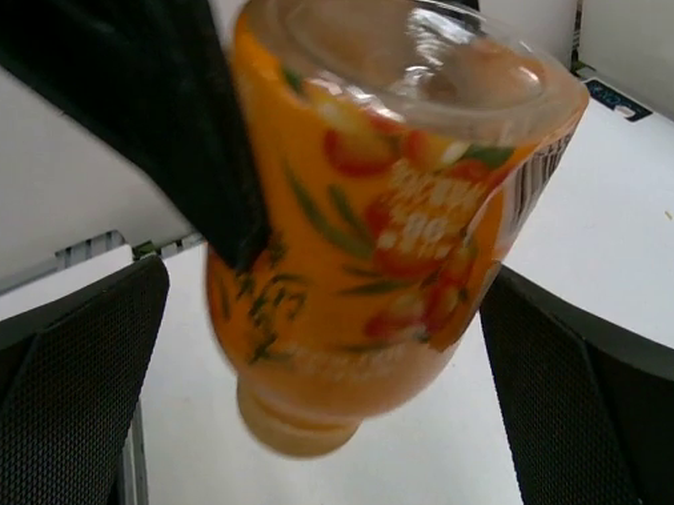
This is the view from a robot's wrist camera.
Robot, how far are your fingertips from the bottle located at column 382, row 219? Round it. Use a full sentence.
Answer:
The distance separating the bottle located at column 382, row 219 from the fingertips is 8 cm.
